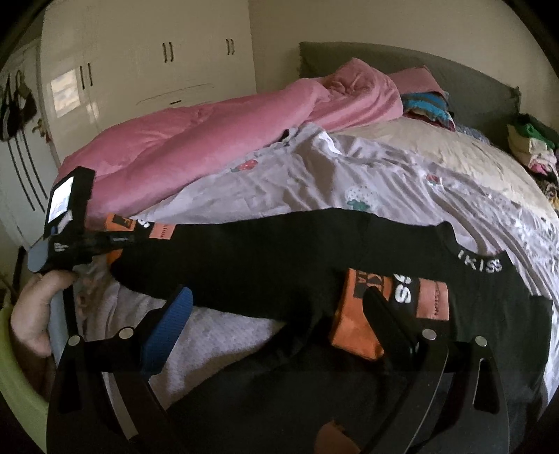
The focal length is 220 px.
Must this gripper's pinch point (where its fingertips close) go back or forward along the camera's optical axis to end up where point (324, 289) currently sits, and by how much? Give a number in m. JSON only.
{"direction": "forward", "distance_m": 0.064}

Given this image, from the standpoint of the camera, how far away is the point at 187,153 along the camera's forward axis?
1.336 feet

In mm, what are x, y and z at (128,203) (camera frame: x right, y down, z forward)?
(-292, -50, 344)

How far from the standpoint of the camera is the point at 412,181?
36.8 centimetres

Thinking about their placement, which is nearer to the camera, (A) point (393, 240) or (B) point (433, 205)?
(A) point (393, 240)

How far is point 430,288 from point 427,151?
2.209 feet

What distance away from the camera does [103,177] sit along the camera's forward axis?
0.34 metres

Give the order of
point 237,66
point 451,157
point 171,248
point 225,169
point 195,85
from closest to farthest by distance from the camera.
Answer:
point 171,248 → point 225,169 → point 451,157 → point 195,85 → point 237,66

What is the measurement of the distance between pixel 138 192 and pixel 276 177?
0.28 m

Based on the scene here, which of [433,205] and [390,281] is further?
[433,205]

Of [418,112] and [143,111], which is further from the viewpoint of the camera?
[143,111]

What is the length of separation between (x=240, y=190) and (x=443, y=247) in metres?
0.35

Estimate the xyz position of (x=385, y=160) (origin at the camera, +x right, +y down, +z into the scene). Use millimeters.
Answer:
(265, -169, 460)

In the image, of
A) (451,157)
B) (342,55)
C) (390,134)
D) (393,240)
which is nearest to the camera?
(393,240)

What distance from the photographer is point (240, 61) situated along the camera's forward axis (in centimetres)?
192.4

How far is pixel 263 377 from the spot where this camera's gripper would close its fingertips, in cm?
8.3

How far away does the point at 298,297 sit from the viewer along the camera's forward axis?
0.19 metres

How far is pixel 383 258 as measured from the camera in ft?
0.70

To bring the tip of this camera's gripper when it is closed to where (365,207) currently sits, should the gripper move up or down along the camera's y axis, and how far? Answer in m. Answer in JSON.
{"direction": "up", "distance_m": 0.069}

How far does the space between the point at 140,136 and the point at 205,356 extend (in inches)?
22.18

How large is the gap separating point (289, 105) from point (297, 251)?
524 millimetres

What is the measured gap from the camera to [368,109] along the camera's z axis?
805 millimetres

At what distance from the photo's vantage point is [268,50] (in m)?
1.85

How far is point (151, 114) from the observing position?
0.56 metres

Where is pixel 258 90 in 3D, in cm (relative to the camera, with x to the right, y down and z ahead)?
(-23.5, -174.7, 228.6)

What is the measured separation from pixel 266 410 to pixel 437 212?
15.12 inches

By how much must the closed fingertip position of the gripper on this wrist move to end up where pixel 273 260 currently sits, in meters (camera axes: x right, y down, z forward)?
(-0.006, -0.003, 0.104)
